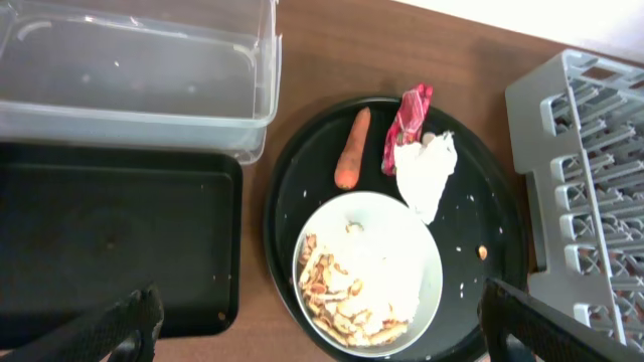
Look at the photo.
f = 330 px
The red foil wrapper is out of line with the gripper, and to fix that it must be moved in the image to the left.
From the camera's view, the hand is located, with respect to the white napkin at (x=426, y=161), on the left.
